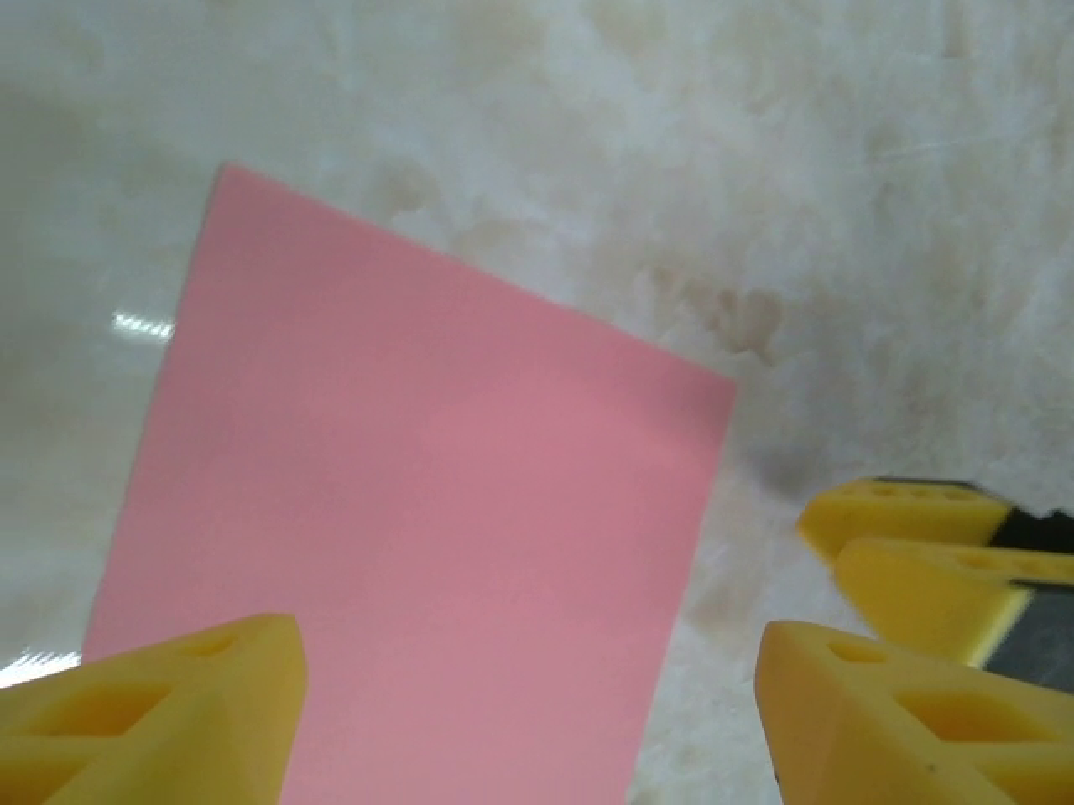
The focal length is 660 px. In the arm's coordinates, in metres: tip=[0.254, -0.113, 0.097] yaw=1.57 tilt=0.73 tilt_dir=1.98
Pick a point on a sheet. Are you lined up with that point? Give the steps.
Sheet: pixel (420, 503)
Where the gripper would land if lowered straight down: (306, 498)
Offset right in the image ≈ 0.030 m
Offset up in the image ≈ -0.007 m
Image right, in the arm's axes = (cos(yaw), sin(yaw)) = (cos(1.57), sin(1.57)) = (0.001, 1.000)
Image up, in the arm's axes = (-sin(yaw), cos(yaw)) = (-1.000, 0.001)
Move = offset right · image right + offset up · image up = 0.030 · (0.001, 1.000) + (-0.007) · (-1.000, 0.001) = (0.007, 0.030) m
Target = tip + move = (0.254, -0.113) + (0.007, 0.030) = (0.261, -0.083) m
Length of the move = √(0.007² + 0.030²) = 0.031 m
Lined up (within 0.02 m)? 0.031 ≥ 0.02, so no
